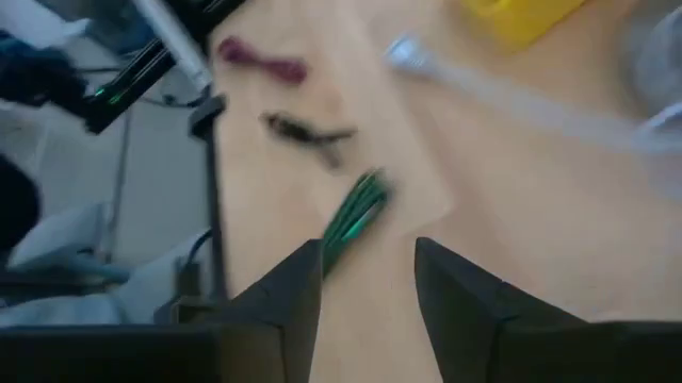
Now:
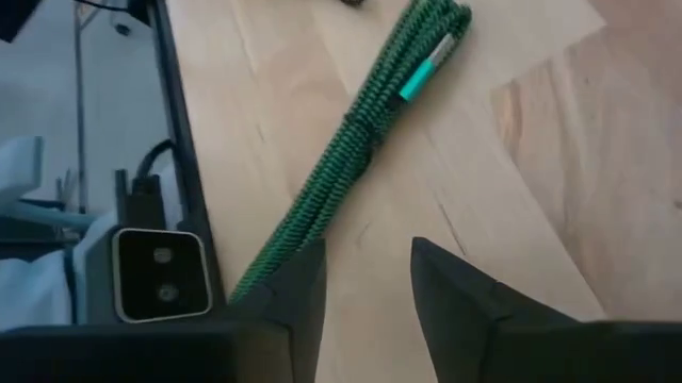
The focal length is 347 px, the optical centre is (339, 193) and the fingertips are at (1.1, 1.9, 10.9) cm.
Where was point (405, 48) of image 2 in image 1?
[350, 211]
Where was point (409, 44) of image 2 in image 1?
[352, 208]
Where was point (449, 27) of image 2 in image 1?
[374, 201]
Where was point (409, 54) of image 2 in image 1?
[351, 215]
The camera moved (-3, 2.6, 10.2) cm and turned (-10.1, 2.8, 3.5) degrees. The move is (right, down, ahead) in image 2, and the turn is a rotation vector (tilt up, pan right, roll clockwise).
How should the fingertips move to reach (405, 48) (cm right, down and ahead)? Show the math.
Match in image 1: (350, 211)
Lens distortion: small
Without the rotation = (350, 211) rotated by (10.1, -2.8, -3.5) degrees = (332, 149)
Parallax in y = 149 - 48 = 101 px
Pixels from centre = 149 - 193 = -44 px
Depth = (focal length * move down - pixels from centre * move ahead) / parallax = (347 * 2.6 - (-44) * 10.2) / 101 = (902.2 - (-448.8)) / 101 = 1351 / 101 = 13.4 cm
Right of the camera = (x - centre x) * depth / focal length = (405 - 339) * 13.4 / 347 = 2.5 cm
Down from the camera = (y - centre y) * depth / focal length = (48 - 193) * 13.4 / 347 = -5.6 cm
Offset = (right, down, depth) - fingertips = (2.5, -5.6, 13.4) - (1.1, 1.9, 10.9) = (1.4, -7.5, 2.5) cm
If I closed now, would that point be between the fingertips? no
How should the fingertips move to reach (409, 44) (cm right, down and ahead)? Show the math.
Match in image 1: (352, 208)
Lens distortion: small
Without the rotation = (352, 208) rotated by (10.1, -2.8, -3.5) degrees = (334, 146)
Parallax in y = 146 - 44 = 102 px
Pixels from centre = 146 - 193 = -47 px
Depth = (focal length * move down - pixels from centre * move ahead) / parallax = (347 * 2.6 - (-47) * 10.2) / 102 = (902.2 - (-479.4)) / 102 = 1381.6 / 102 = 13.5 cm
Right of the camera = (x - centre x) * depth / focal length = (409 - 339) * 13.5 / 347 = 2.7 cm
Down from the camera = (y - centre y) * depth / focal length = (44 - 193) * 13.5 / 347 = -5.8 cm
Offset = (right, down, depth) - fingertips = (2.7, -5.8, 13.5) - (1.1, 1.9, 10.9) = (1.6, -7.7, 2.6) cm
If I closed now, would that point be between the fingertips? no
